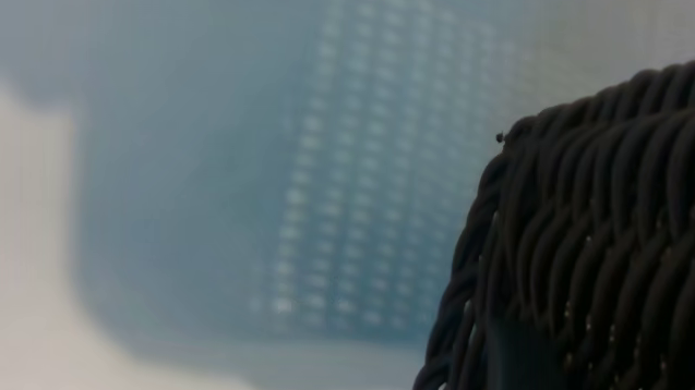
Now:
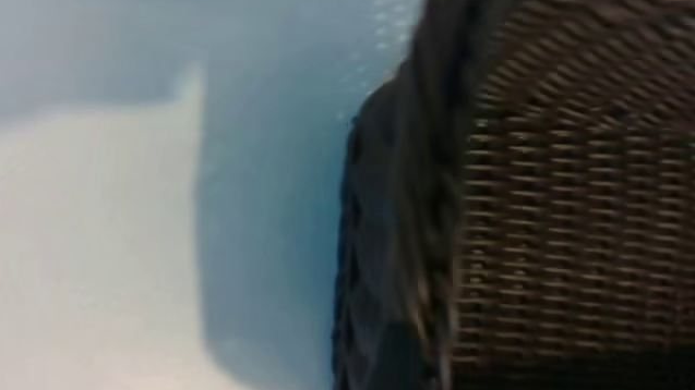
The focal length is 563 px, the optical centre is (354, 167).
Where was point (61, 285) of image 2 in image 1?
[51, 309]
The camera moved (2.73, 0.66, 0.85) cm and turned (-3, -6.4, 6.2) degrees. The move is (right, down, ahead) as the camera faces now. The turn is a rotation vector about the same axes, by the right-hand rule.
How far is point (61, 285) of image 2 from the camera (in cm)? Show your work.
Match in image 1: (51, 309)
Lens distortion: small
Corrected for the turn = (51, 309) rotated by (3, 6.4, -6.2) degrees = (145, 298)
Disparity in x = 145 - 61 = 84 px
Pixels from centre = 145 - 354 = -209 px
Depth = (focal length * move right - pixels from centre * move ahead) / disparity = (563 * 2.73 - (-209) * 0.85) / 84 = (1536.99 - (-177.65)) / 84 = 1714.64 / 84 = 20.4 cm
